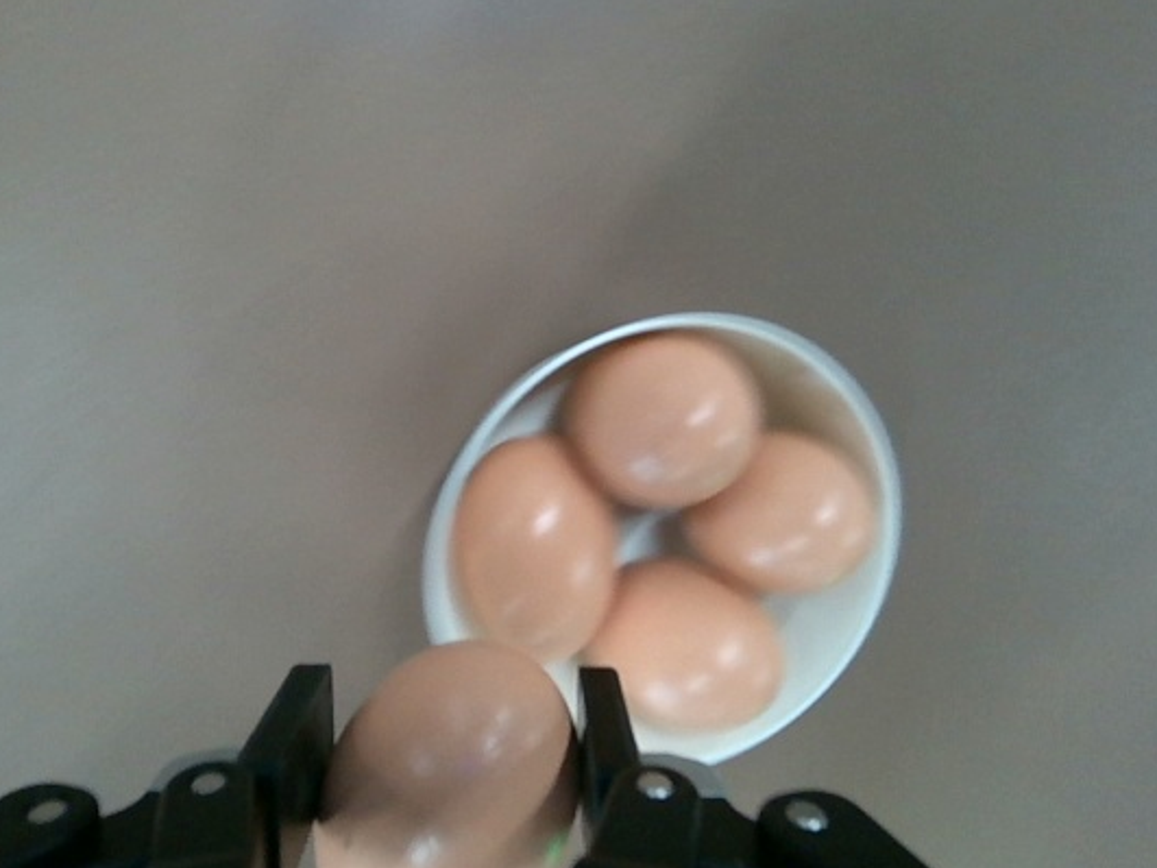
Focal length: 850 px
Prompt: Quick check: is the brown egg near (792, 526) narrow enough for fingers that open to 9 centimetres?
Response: yes

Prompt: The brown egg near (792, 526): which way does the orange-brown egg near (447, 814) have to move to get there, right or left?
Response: right

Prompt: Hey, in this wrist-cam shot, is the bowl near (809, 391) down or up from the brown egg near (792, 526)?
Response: up

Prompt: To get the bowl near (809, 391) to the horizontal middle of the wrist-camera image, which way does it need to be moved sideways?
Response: left

